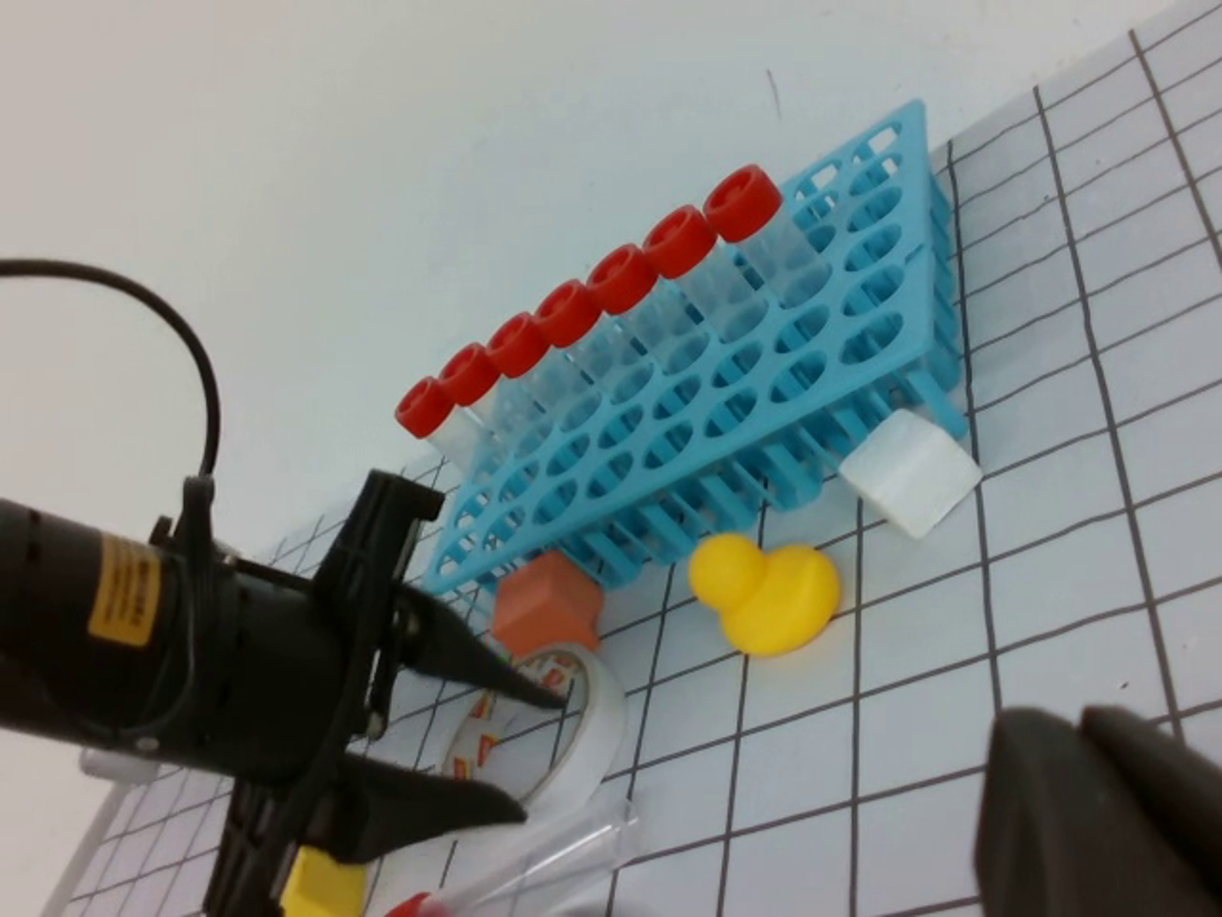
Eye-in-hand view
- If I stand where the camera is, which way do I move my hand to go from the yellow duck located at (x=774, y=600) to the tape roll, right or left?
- Left.
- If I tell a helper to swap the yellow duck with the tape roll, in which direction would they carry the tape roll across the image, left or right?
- Right.
